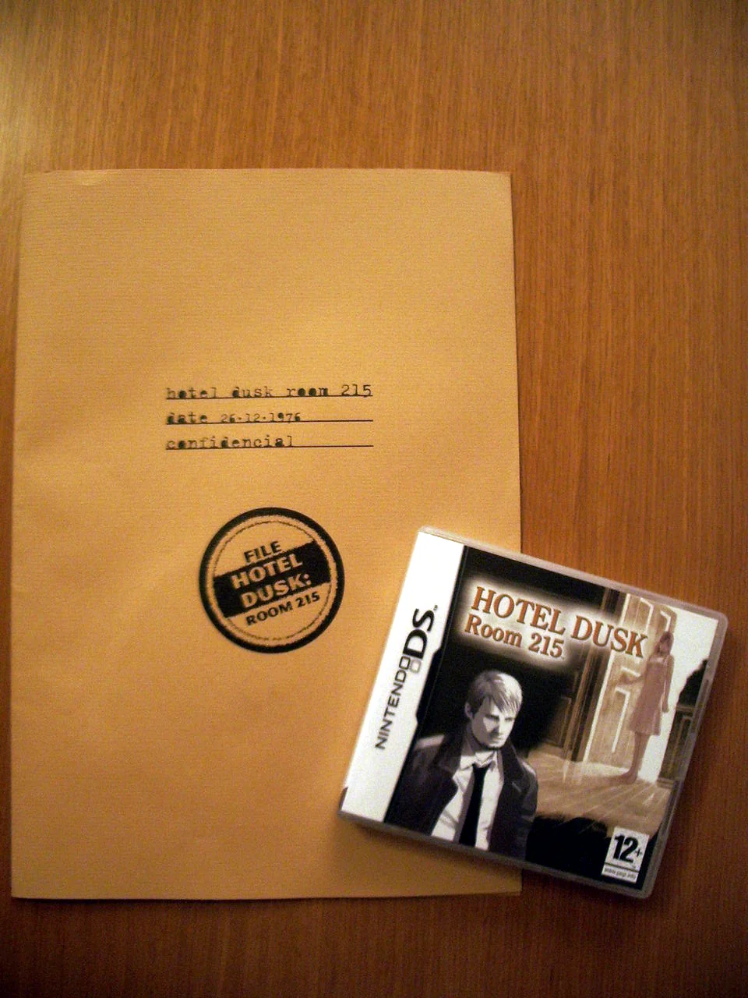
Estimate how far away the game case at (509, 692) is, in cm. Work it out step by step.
Endpoints: (377, 672), (689, 765)
Actual size: about 13.9 cm
Size in the image = sqrt((689 - 377)^2 + (765 - 672)^2) = 326 px
Focal length: about 1010 px
Distance = focal length * actual size / size in the image = 1010 * 13.9 / 326 = 43.1 cm
